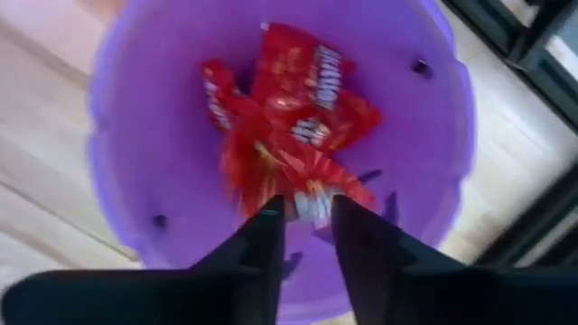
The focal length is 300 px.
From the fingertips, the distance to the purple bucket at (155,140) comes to 108 millimetres.
